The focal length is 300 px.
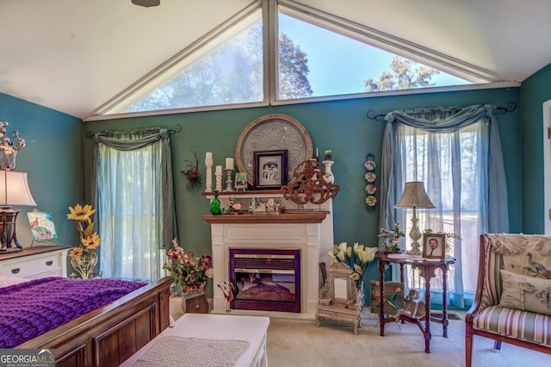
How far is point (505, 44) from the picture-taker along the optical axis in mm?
2670

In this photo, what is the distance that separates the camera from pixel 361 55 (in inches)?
139

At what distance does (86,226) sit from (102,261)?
0.54 meters

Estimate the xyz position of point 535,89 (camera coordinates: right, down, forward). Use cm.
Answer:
(257, -93, 293)

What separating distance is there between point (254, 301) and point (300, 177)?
146 cm

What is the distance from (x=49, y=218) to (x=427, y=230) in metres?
4.04

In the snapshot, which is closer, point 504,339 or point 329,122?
point 504,339

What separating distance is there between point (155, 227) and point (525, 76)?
14.9ft

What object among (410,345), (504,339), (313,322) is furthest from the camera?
(313,322)

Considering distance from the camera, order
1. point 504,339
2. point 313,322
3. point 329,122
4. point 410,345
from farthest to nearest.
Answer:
point 329,122 > point 313,322 > point 410,345 > point 504,339

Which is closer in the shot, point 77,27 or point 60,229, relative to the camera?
point 77,27

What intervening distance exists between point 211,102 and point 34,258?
254 cm

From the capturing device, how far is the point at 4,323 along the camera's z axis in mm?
1105

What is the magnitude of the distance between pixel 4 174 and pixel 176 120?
1863mm

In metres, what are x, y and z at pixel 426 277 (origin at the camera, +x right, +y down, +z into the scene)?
(1.32, 0.82, 2.59)

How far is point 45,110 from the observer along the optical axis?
12.1 ft

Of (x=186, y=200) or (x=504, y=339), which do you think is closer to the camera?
(x=504, y=339)

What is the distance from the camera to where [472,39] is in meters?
2.79

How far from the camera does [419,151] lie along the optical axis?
3.34 meters

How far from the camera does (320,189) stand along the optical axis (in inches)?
128

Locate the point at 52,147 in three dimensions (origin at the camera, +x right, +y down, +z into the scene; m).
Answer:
(-2.84, -0.45, 3.77)

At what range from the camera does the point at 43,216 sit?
3287 mm

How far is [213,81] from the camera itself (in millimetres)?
3910
